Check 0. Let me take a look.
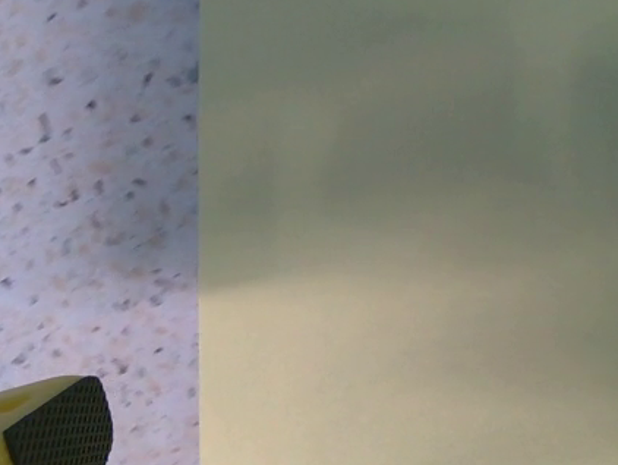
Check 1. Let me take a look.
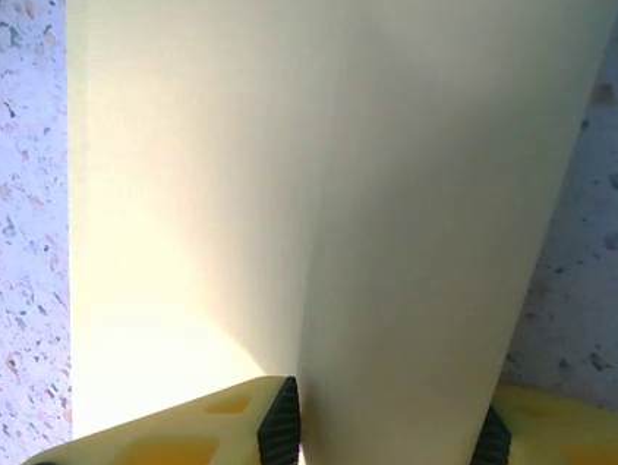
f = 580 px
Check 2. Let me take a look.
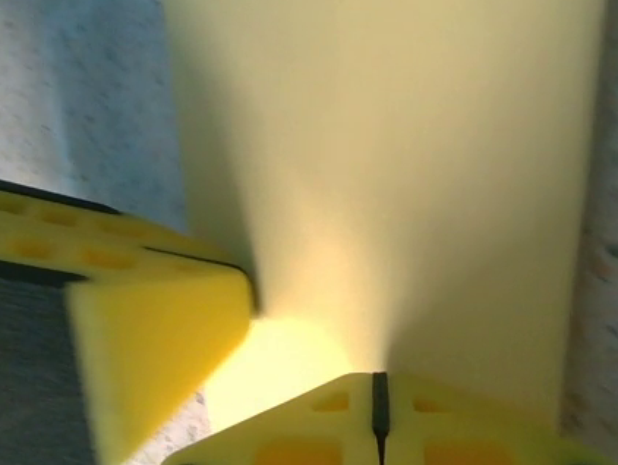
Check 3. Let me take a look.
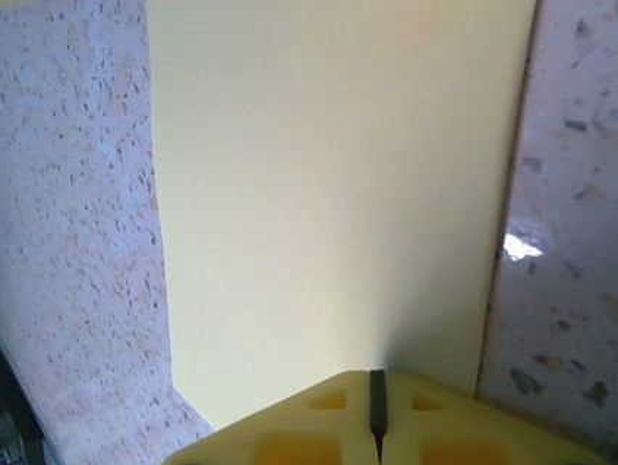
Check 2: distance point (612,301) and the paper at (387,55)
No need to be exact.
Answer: About 2 inches apart.
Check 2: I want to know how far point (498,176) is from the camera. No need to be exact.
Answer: Approximately 3 inches.
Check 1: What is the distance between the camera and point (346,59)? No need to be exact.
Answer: Its depth is about 3 inches.
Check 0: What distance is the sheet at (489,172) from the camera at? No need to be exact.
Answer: It's roughly 4 inches from the lens.
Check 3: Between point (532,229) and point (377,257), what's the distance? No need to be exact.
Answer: Roughly 1 inch in a straight line.
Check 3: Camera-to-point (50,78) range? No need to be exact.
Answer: I'd estimate 8 inches.
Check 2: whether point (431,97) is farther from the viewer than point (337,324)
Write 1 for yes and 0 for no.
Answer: 0
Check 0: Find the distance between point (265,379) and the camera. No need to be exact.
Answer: Maybe 5 inches.
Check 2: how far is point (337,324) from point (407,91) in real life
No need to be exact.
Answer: The distance is about 2 inches.
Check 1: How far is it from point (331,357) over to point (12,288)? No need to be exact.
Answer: About 3 inches.
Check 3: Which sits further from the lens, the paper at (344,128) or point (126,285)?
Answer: Point (126,285).
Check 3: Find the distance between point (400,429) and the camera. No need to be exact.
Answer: Its depth is about 3 inches.
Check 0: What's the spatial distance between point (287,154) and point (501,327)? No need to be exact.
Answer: I'd say 2 inches.
